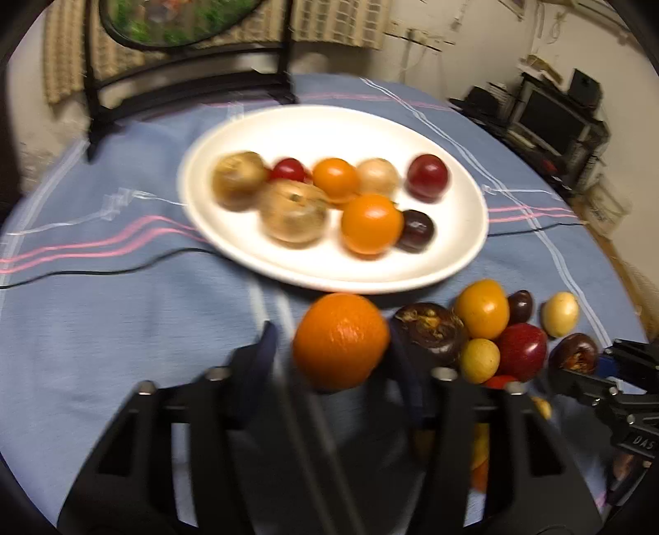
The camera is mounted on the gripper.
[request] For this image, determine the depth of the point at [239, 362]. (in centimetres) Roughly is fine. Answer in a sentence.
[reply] Along the camera's viewing axis, the point at [239, 362] is 8 centimetres out.
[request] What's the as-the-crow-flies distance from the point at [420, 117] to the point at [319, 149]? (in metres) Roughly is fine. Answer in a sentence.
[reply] In the real scene, the point at [420, 117] and the point at [319, 149] are separated by 0.25 metres, point to point.
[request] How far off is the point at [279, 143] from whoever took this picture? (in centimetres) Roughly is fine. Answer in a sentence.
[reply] Relative to the camera, the point at [279, 143] sits at a depth of 24 centimetres.
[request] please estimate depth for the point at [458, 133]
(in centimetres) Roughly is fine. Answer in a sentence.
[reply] The camera is separated from the point at [458, 133] by 36 centimetres.
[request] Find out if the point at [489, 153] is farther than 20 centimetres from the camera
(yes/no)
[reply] yes
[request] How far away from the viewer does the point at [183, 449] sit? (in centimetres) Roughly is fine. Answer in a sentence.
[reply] In camera coordinates, the point at [183, 449] has a depth of 8 centimetres.
